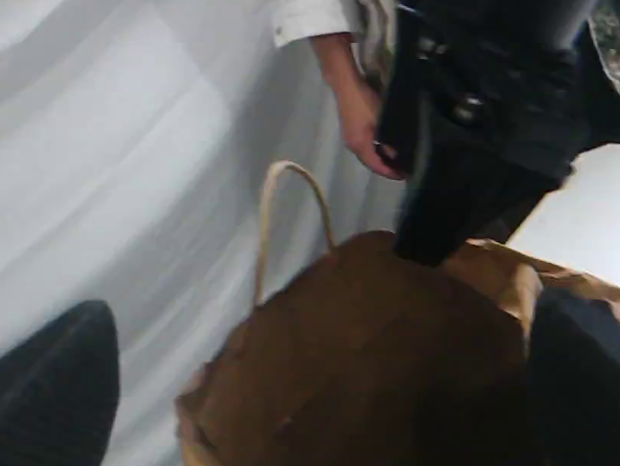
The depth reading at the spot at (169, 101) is 57.5 centimeters.
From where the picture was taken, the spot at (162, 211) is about 56.4 centimeters away.
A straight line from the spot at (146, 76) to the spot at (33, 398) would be 50.9 centimeters long.
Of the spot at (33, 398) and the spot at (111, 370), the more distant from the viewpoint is the spot at (111, 370).
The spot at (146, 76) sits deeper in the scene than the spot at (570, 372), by 46.9 centimeters.
